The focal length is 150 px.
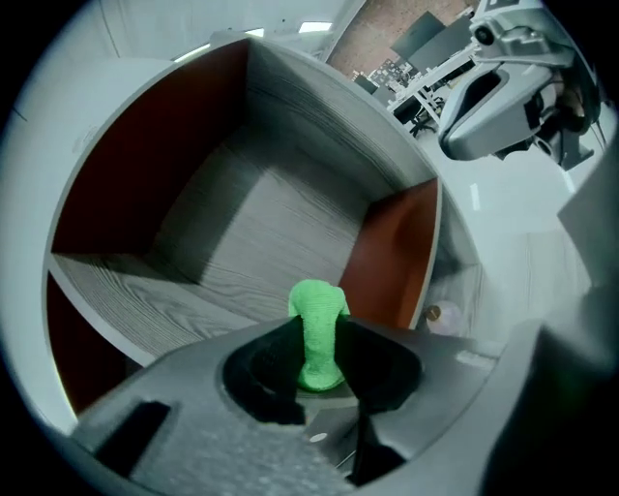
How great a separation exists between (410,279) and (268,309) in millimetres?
176

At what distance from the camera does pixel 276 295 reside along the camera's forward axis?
0.623ft

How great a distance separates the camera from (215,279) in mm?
161

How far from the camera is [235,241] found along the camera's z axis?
174mm

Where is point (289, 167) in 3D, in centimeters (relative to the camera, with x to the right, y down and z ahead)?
(-3.5, -12.1, 20.5)

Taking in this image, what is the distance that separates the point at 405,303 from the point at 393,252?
66 millimetres

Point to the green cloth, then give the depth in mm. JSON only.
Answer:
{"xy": [318, 334], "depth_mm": 85}

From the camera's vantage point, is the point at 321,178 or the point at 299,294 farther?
the point at 321,178

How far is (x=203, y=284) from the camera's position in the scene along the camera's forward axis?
6.11 inches

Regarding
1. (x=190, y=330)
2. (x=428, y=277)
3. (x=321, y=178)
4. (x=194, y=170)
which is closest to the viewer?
(x=190, y=330)

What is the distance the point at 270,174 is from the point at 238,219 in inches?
3.11

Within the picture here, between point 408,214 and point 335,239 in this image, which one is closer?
point 408,214

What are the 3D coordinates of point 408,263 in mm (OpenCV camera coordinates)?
(103, 18, 141)

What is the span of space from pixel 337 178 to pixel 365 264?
0.15m

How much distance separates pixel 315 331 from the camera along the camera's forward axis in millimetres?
86

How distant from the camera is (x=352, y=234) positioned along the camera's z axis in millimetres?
243

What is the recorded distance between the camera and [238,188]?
0.18m

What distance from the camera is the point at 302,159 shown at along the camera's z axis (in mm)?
213
